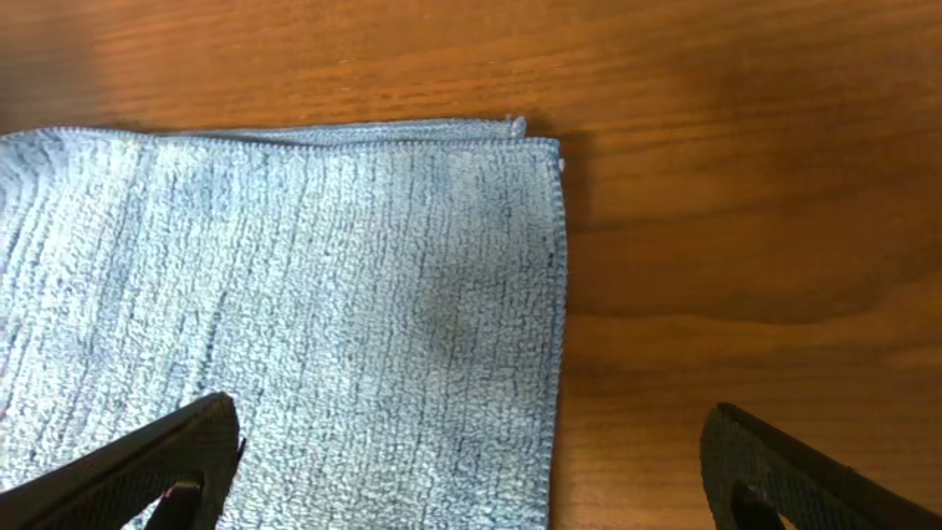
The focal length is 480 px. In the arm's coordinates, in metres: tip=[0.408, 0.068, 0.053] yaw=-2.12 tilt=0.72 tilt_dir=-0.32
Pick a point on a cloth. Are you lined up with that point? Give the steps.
Cloth: at (312, 271)
Where the gripper would land if lowered vertically: (503, 423)
Offset right in the picture ~ -0.071 m
Offset up in the picture ~ 0.053 m
Picture right, in the arm's axes = (cos(yaw), sin(yaw)) = (cos(-2.12), sin(-2.12)) = (-0.522, -0.853)
Picture up, in the arm's axes = (-sin(yaw), cos(yaw)) = (0.853, -0.522)
Move = offset right * picture right + offset up * picture up = -0.071 * (-0.522, -0.853) + 0.053 * (0.853, -0.522) = (0.082, 0.033) m
Target = tip + move = (0.408, 0.068) + (0.082, 0.033) = (0.490, 0.101) m
Length of the move = sqrt(0.082**2 + 0.033**2) = 0.088 m
Lined up (within 0.02 m)? 0.088 >= 0.02, so no
